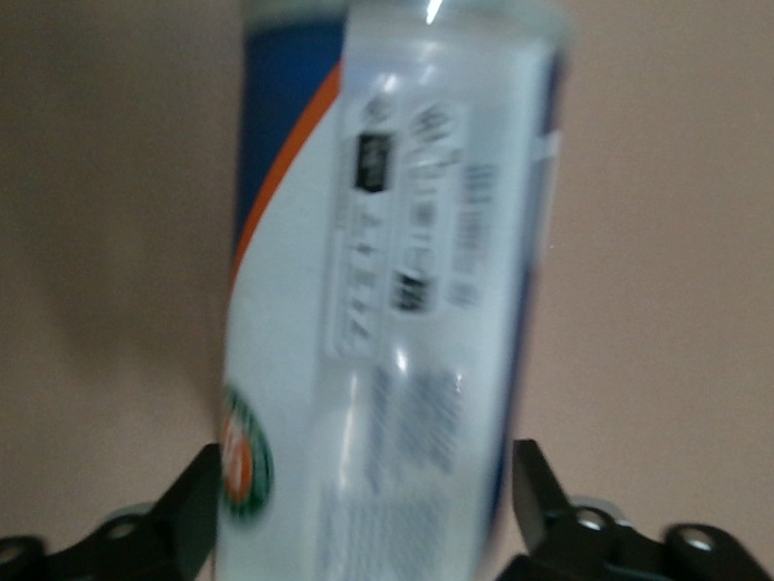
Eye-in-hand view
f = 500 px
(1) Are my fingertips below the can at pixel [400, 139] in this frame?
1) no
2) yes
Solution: 2
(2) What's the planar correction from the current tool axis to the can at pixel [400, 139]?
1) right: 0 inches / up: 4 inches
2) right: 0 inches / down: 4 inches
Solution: 1
